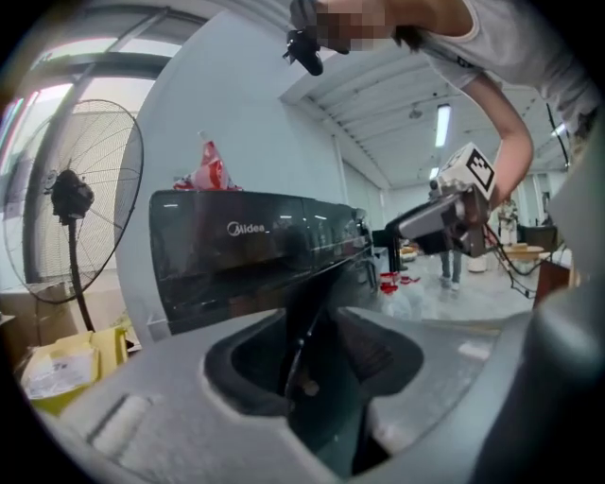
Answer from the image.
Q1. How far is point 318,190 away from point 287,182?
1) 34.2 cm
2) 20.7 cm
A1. 1

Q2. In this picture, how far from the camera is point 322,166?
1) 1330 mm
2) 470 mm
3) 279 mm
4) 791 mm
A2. 1

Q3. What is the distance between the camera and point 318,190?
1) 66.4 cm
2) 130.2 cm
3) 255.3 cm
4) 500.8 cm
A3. 2

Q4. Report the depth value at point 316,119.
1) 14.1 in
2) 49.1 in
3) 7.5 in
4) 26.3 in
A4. 2

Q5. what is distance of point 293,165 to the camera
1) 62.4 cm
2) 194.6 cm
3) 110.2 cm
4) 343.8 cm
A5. 3

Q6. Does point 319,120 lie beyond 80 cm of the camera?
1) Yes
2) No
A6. 1

